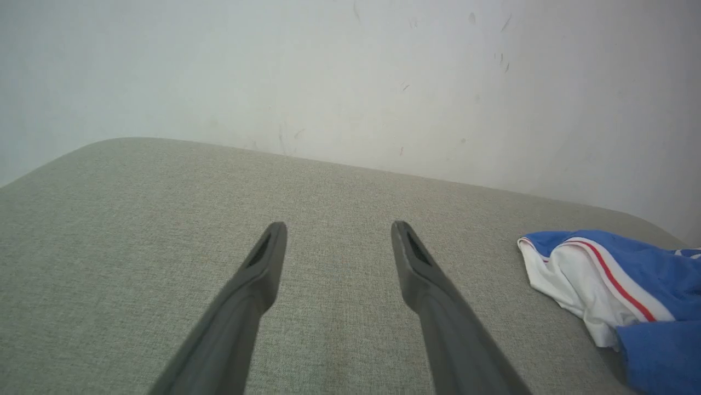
Question: When you look at this picture and think about how far things are from the camera, which would you say is nearer, point (252, 202) or point (311, 147)?
Answer: point (252, 202)

Question: Any garment in view?
Answer: yes

Question: What's the z-distance of the pale wall @ (351, 71) from the camera? I need it in centimetres.
Answer: 51.7 cm

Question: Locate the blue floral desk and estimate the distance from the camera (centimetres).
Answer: I can't see the blue floral desk here.

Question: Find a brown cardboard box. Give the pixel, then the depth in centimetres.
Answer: I can't spot any brown cardboard box.

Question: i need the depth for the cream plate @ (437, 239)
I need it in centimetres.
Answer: I don't see the cream plate anywhere in the frame.

